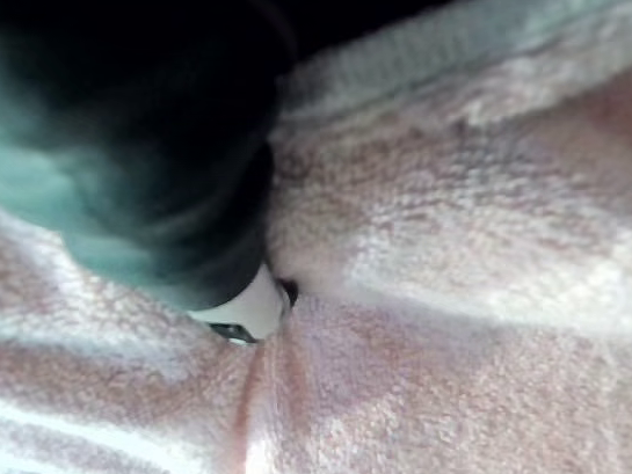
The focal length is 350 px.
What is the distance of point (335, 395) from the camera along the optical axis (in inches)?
3.96

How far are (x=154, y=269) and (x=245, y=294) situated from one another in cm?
2.5

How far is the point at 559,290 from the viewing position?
0.10 meters

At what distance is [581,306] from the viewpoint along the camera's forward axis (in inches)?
4.09

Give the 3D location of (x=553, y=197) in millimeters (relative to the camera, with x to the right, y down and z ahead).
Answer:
(66, -11, 100)

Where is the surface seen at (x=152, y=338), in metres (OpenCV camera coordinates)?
(-0.041, 0.025, 0.085)

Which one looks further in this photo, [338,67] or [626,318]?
[626,318]

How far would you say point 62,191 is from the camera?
0.06 metres

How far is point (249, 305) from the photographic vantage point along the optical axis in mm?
87

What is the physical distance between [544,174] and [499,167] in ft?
0.05

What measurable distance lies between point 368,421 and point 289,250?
55 mm

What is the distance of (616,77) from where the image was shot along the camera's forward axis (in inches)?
3.55

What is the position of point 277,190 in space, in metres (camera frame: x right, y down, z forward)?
(-0.010, -0.012, 0.091)

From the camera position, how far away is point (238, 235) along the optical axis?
0.07 meters

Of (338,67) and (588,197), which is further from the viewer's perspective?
(588,197)

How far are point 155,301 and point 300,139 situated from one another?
0.180 feet

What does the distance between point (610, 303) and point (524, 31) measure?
81mm

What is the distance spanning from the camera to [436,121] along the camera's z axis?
0.316 ft

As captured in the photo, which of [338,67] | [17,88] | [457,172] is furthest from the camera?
[457,172]

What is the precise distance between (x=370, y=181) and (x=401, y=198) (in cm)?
1.0

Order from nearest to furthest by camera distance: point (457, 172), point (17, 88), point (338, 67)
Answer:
point (17, 88)
point (338, 67)
point (457, 172)

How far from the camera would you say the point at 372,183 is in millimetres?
98
